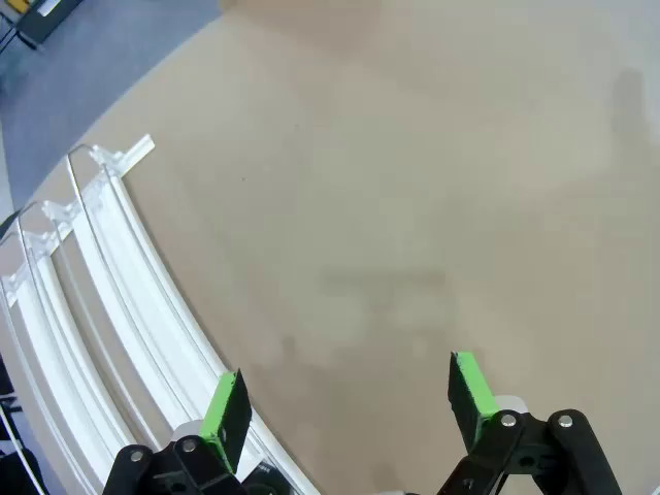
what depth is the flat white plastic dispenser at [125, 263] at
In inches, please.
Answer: 10.6 inches.
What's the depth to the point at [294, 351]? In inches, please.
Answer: 9.8 inches.
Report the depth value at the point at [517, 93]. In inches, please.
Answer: 9.7 inches.
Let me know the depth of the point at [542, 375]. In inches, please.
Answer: 8.7 inches.
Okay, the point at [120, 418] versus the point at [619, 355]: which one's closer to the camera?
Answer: The point at [619, 355].
